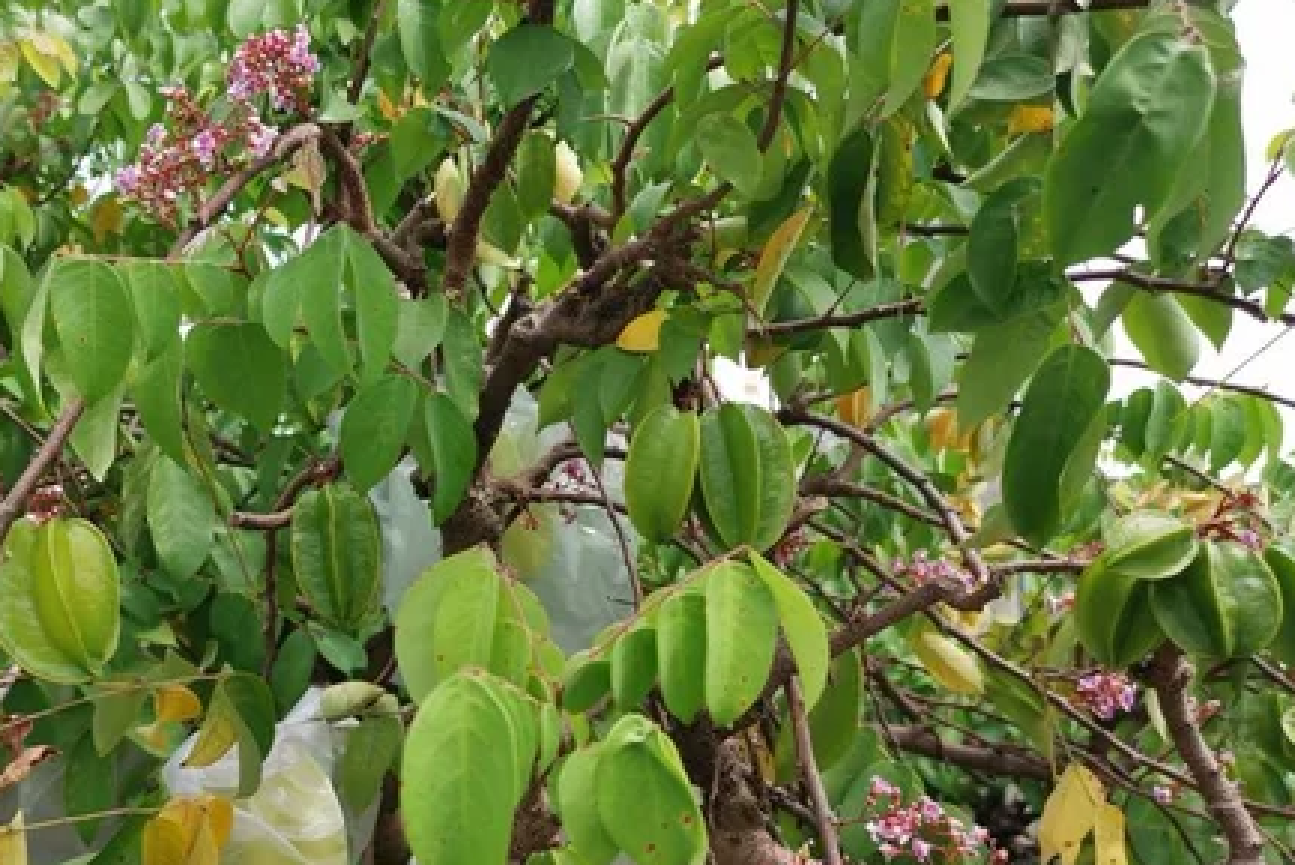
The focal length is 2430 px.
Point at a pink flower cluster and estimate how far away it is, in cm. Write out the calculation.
Pixel: (219, 130)
Opposite edges: (133, 202), (306, 46)
Size in pixels = √((306 - 133)² + (202 - 46)²) = 233 px
True size ≈ 11.9 cm
Distance = focal length · true size / size in pixels = 2430 · 11.9 / 233 = 124.1 cm
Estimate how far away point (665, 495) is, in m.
1.12
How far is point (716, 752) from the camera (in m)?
1.33
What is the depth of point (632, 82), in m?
1.33
